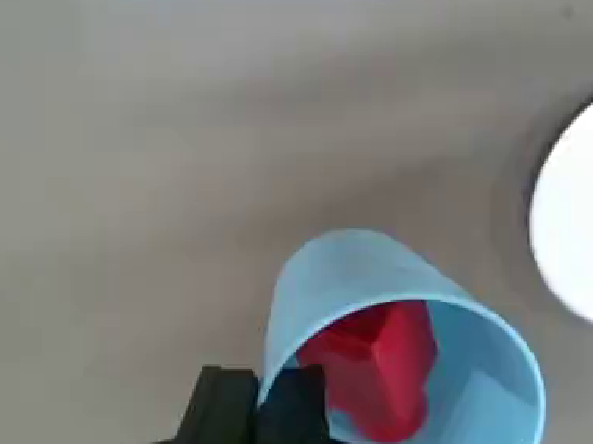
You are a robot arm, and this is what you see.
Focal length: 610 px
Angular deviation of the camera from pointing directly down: 22 deg
